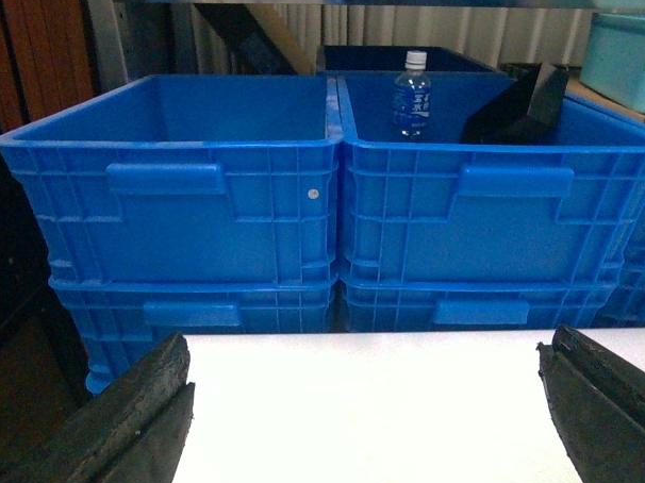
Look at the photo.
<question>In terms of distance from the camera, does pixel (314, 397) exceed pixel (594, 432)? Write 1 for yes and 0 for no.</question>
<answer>1</answer>
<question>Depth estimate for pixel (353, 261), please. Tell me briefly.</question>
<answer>Maybe 18.0 inches.</answer>
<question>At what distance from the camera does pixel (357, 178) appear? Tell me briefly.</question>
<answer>About 16.2 inches.</answer>
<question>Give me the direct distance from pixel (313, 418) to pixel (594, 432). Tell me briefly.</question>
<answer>That's roughly 13.1 inches.</answer>
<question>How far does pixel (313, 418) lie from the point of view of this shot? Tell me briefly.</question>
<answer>Pixel (313, 418) sits about 15.1 inches away.</answer>
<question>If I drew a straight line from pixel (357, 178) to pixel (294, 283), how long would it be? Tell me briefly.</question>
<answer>I'd say 5.2 inches.</answer>
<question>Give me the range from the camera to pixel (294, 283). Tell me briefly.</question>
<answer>It's roughly 18.2 inches from the lens.</answer>
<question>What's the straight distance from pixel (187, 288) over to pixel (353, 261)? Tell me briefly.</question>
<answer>Close to 7.0 inches.</answer>
